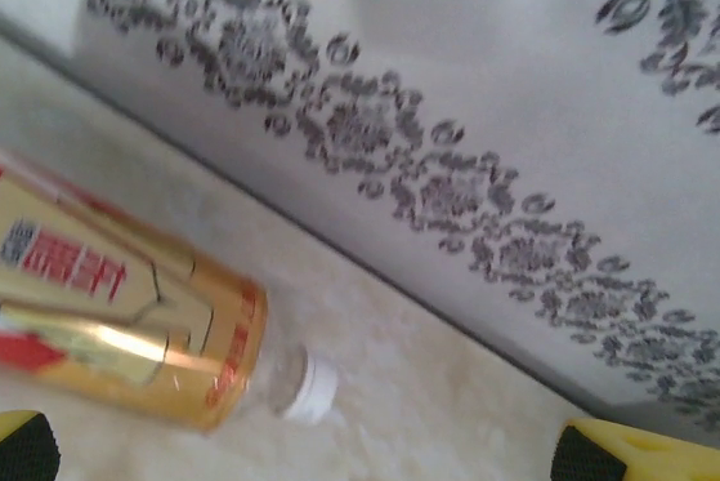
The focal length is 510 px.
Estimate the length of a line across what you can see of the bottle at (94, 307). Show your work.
Real span ≈ 6.0 cm
Edge pixels: (64, 386), (130, 216)
Span in the image = √((130 - 64)² + (386 - 216)²) = 182 px
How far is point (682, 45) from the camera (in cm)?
16.7
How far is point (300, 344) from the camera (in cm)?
26.4
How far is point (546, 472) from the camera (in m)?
0.326
